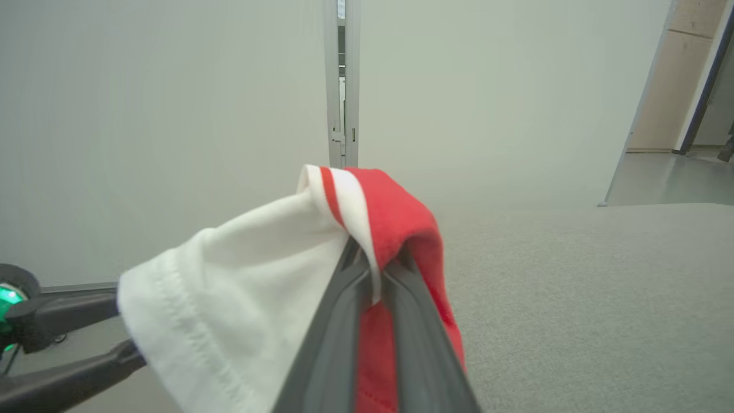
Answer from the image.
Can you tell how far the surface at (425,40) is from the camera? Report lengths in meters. Approximately 0.700 meters.
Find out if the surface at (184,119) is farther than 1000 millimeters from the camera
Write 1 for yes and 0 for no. 0
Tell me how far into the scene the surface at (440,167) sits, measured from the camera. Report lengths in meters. Approximately 0.842 meters.
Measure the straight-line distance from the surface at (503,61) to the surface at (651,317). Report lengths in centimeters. Approximately 68.1 centimeters.
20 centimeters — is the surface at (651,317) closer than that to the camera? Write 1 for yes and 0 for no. 0
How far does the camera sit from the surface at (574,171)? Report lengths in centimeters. Approximately 92.5 centimeters.
